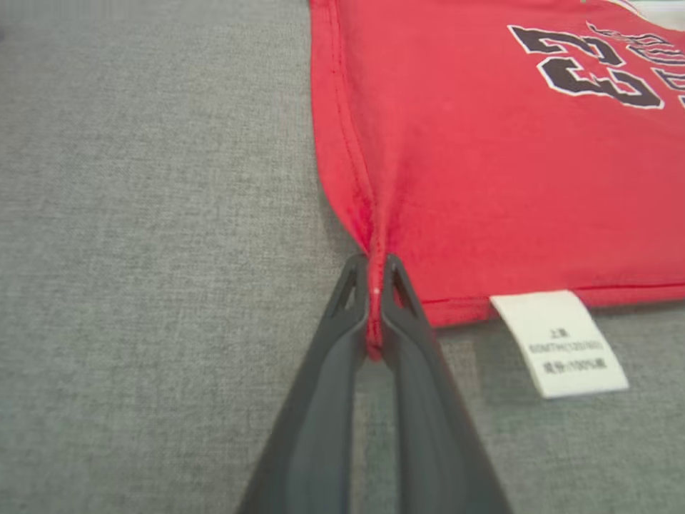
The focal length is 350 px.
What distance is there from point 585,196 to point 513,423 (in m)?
0.107

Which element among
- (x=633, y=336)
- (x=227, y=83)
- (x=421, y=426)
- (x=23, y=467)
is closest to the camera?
(x=421, y=426)

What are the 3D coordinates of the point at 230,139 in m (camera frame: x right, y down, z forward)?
(-0.047, -0.049, 0.147)

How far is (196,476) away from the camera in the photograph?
0.092 metres

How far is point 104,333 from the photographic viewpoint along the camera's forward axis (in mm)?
105

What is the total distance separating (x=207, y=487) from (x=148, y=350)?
0.134 ft

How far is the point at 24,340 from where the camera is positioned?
0.102 m

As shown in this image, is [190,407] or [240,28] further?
[240,28]

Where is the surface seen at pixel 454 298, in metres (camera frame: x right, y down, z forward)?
(0.038, 0.014, 0.116)

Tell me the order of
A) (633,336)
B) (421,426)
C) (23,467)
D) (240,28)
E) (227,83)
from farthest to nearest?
(240,28)
(227,83)
(633,336)
(23,467)
(421,426)

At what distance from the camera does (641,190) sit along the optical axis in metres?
0.152

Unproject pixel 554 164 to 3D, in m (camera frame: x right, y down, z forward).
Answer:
(0.100, -0.044, 0.157)

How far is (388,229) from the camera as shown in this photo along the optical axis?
122 mm

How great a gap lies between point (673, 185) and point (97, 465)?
0.817 ft

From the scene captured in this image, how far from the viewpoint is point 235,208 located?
5.09 inches

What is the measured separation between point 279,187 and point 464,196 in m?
0.075

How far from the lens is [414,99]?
6.81 inches

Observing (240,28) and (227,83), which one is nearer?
(227,83)

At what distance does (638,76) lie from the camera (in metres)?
0.217

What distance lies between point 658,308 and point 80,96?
25.6cm

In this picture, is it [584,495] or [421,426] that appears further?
[584,495]

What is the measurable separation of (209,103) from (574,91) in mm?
203

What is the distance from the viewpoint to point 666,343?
0.381ft
